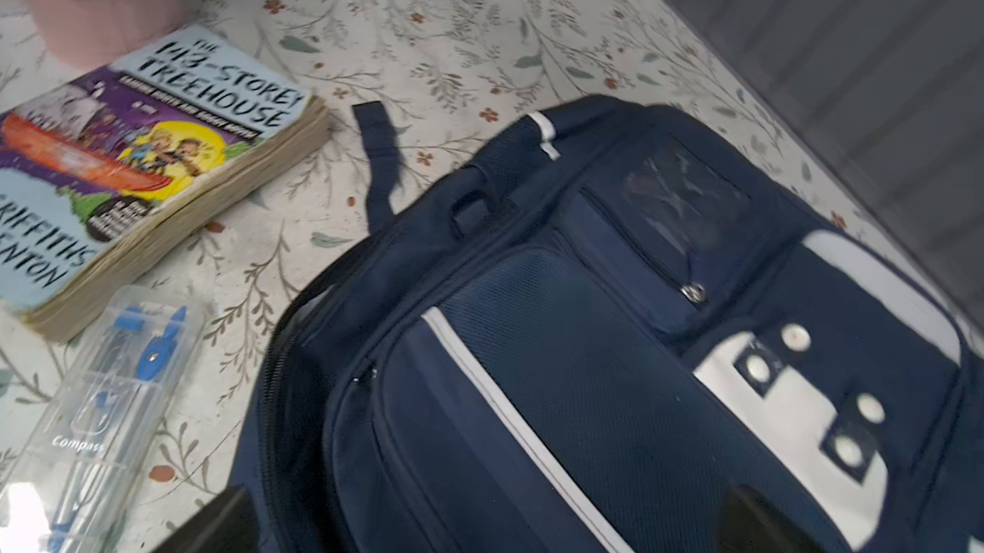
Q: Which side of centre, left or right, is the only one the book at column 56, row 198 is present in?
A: Left
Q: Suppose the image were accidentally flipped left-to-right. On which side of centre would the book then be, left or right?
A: Right
